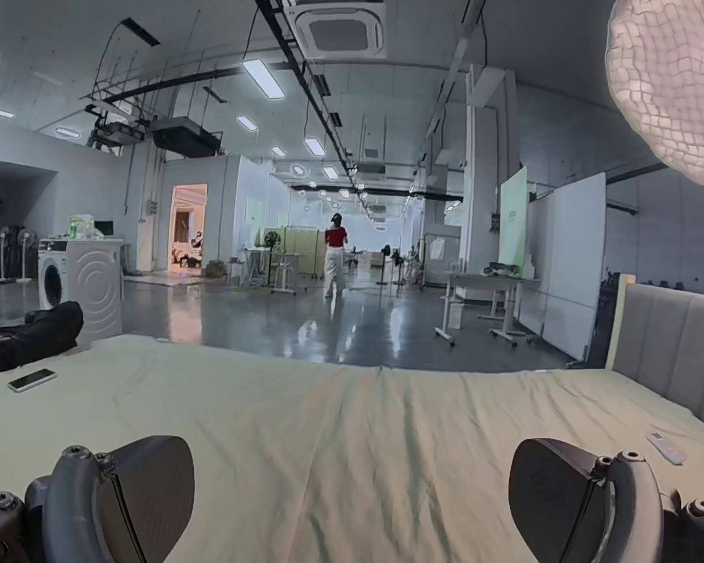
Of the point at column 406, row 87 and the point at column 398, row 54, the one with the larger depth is the point at column 406, row 87.
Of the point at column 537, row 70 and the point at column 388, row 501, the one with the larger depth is the point at column 537, row 70.
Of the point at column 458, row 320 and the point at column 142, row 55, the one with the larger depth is the point at column 142, row 55.
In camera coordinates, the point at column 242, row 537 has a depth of 0.30 m.
